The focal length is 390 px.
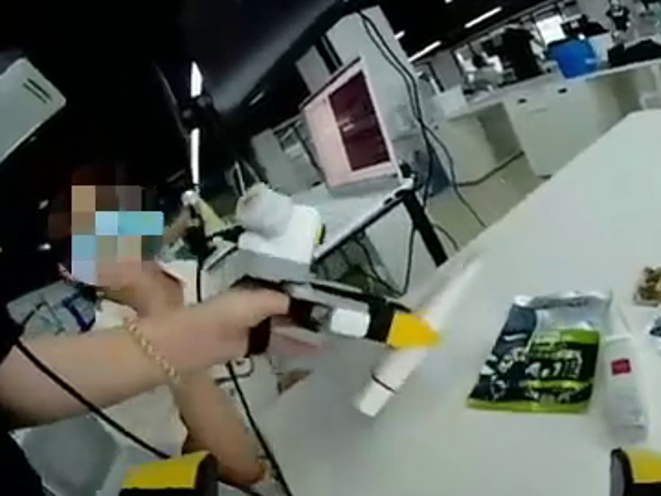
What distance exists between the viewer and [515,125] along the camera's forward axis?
2.761 metres

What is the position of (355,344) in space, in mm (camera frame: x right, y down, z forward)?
(34, 138, 547)

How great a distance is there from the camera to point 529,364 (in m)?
0.306

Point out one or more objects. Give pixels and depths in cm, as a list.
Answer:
- green sachet [544, 351]: 30.7 cm
- white bottle [623, 386]: 19.5 cm

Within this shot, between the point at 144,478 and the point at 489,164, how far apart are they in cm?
402.4

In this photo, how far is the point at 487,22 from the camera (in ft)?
14.660

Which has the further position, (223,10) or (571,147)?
(571,147)

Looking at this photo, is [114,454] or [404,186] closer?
[114,454]

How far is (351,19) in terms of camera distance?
432.4cm

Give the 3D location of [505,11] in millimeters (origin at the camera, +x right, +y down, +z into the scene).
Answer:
(2257, -3471, 4389)

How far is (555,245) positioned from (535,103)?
255.0cm

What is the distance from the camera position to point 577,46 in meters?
2.041

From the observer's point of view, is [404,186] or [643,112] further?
[643,112]

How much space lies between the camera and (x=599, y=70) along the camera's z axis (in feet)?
6.260

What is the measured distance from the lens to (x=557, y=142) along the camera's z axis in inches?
96.95

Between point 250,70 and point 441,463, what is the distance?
77.0 centimetres

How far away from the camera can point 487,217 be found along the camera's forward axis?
108.12 inches

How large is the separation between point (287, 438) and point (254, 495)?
0.123m
